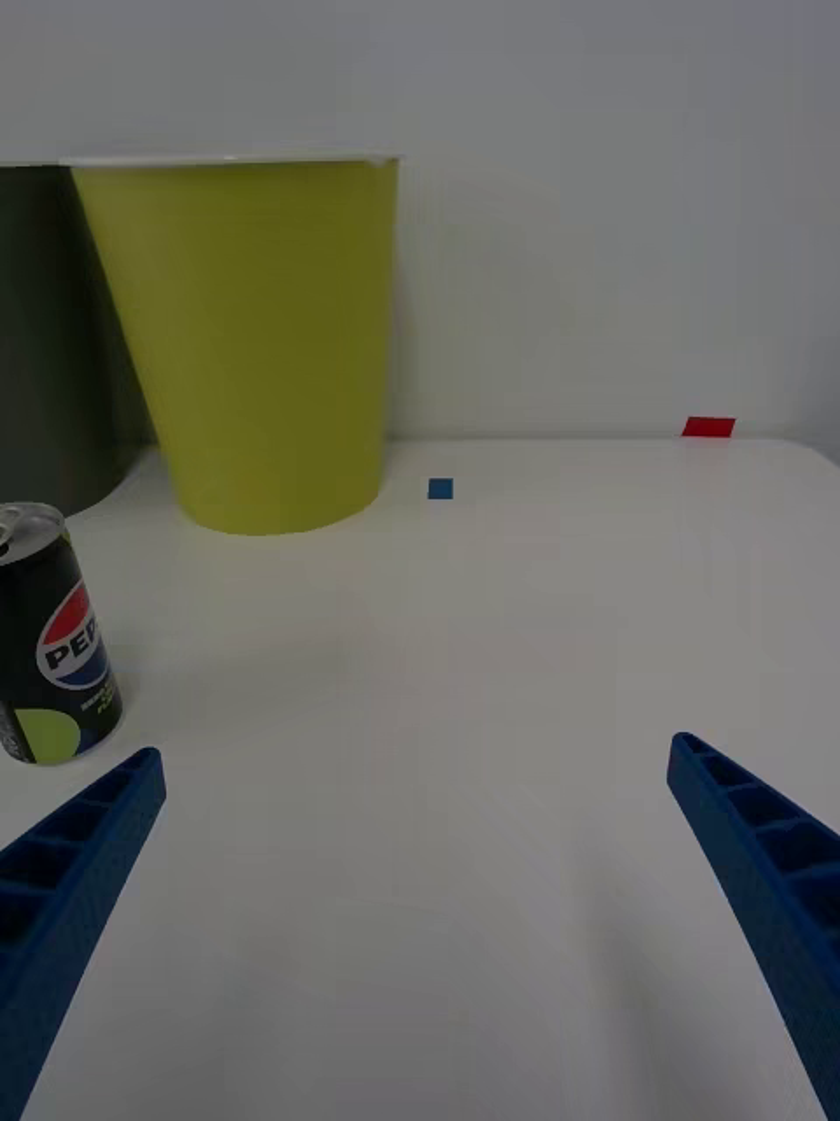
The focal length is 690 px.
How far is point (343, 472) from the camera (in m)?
0.479
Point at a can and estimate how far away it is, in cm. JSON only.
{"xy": [53, 636], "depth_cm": 27.3}
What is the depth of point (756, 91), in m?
0.490
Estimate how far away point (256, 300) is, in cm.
38.7
